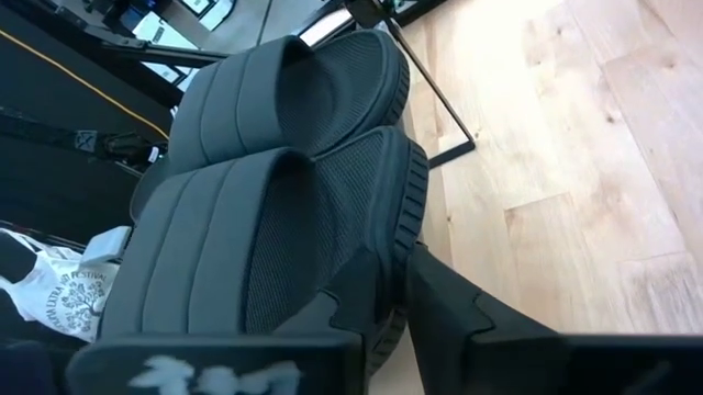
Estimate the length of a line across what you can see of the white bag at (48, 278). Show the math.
Actual span: about 23.3 cm
Edges: (35, 319), (59, 247)
Apparent span = sqrt((59 - 35)^2 + (319 - 247)^2) = 76 px
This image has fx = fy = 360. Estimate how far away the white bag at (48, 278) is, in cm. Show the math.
Depth = focal length * actual span / apparent span = 360 * 23.3 / 76 = 110.4 cm
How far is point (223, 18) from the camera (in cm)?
474.0
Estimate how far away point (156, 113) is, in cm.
234.8
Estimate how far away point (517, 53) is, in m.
0.340
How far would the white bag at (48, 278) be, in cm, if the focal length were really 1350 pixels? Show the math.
Depth = focal length * actual span / apparent span = 1350 * 23.3 / 76 = 413.9 cm
